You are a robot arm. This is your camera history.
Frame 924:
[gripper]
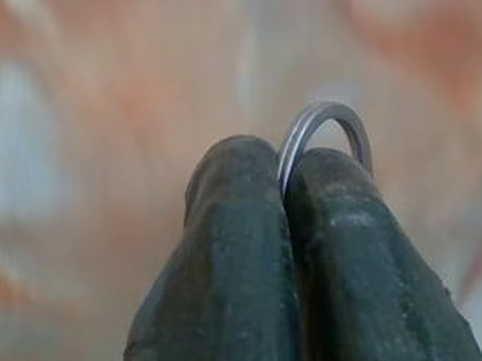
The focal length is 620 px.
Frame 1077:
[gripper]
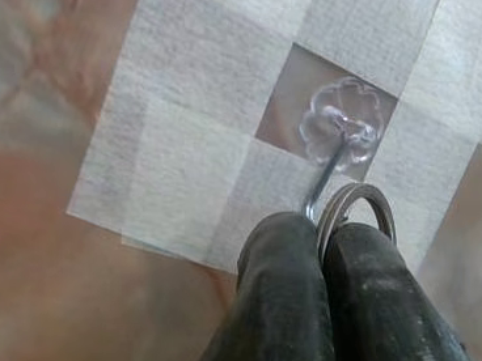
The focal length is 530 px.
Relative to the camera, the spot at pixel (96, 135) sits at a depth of 11 cm.
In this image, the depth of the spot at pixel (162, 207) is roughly 12 cm.
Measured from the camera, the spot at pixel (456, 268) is 16 cm away.
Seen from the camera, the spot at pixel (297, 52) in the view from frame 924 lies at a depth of 14 cm.
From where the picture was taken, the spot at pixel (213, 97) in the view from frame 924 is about 14 cm away.
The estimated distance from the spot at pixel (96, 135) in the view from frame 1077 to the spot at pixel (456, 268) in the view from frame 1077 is 11 cm.
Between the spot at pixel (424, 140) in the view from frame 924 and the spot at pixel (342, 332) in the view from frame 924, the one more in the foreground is the spot at pixel (342, 332) in the view from frame 924.
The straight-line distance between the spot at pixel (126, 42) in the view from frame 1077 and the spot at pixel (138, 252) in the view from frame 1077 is 5 cm.
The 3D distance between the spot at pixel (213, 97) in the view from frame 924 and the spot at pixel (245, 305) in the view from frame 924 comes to 8 cm.
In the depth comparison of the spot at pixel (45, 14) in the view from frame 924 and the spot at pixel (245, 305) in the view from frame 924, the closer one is the spot at pixel (245, 305) in the view from frame 924.
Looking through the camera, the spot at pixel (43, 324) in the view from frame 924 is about 16 cm away.
